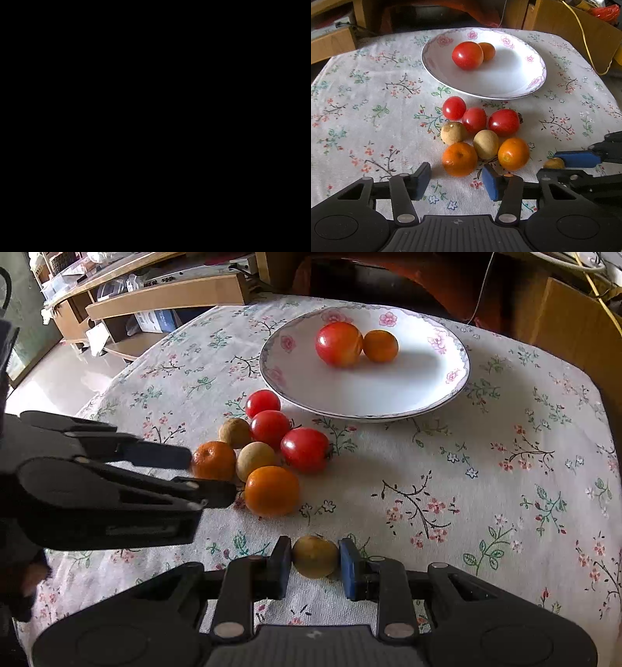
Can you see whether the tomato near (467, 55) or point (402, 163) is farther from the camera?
the tomato near (467, 55)

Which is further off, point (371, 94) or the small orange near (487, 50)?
the small orange near (487, 50)

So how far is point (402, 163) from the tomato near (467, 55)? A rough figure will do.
about 0.16 meters

